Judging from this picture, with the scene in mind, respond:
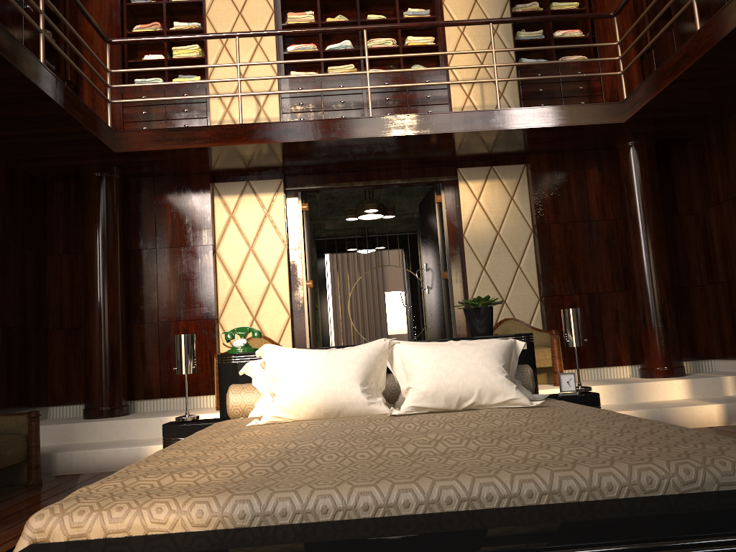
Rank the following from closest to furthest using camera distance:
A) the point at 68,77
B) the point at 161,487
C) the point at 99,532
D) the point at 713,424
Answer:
the point at 99,532 < the point at 161,487 < the point at 713,424 < the point at 68,77

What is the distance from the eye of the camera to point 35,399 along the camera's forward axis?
4.88m

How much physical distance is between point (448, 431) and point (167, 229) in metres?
4.03

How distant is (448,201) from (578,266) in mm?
1225

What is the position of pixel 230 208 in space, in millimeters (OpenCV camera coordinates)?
(-1164, -568, 5390)

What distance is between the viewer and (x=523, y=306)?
5349 millimetres

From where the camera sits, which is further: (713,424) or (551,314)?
(551,314)

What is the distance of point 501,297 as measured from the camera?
17.6ft

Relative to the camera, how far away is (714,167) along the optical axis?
16.5ft

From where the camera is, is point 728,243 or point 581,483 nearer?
point 581,483

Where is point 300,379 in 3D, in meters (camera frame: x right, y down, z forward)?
(-0.24, 0.38, 2.32)

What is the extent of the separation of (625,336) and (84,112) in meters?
4.40

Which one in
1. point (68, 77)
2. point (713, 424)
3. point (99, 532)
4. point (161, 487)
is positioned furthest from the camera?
point (68, 77)

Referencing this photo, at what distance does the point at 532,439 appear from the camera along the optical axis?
1503 mm

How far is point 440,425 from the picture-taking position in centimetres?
187

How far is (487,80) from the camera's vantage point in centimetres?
484

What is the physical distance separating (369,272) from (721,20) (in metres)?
4.45

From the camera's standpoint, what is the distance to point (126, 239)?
524cm

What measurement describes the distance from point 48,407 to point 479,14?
16.2 ft

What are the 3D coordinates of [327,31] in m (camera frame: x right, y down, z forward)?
(-0.31, -1.86, 4.87)

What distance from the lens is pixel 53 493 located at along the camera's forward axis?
11.0ft

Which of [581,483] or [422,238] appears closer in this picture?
[581,483]

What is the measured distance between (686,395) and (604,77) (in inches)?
112
